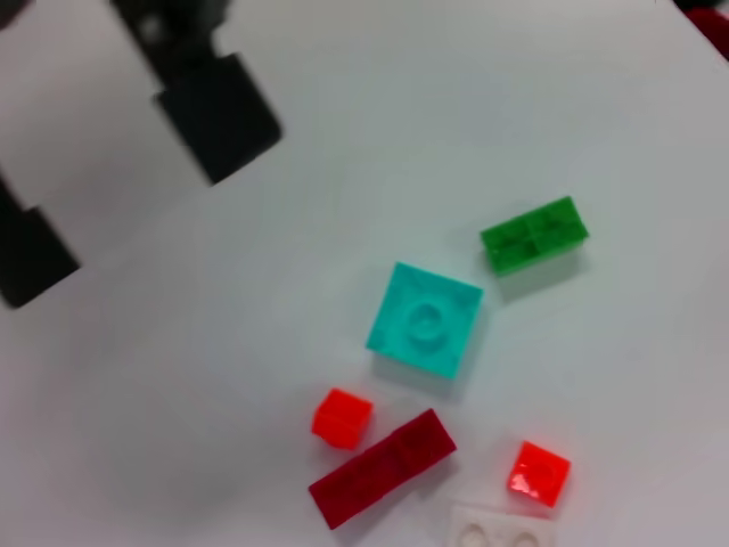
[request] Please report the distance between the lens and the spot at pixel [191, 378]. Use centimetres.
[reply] 25.3 cm
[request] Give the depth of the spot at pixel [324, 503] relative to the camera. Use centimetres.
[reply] 22.6 cm
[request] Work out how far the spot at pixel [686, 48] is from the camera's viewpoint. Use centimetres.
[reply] 24.4 cm
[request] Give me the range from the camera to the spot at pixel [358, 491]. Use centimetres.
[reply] 22.7 cm
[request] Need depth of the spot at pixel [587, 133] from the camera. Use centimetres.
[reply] 24.5 cm
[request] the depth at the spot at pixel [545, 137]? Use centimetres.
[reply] 24.7 cm
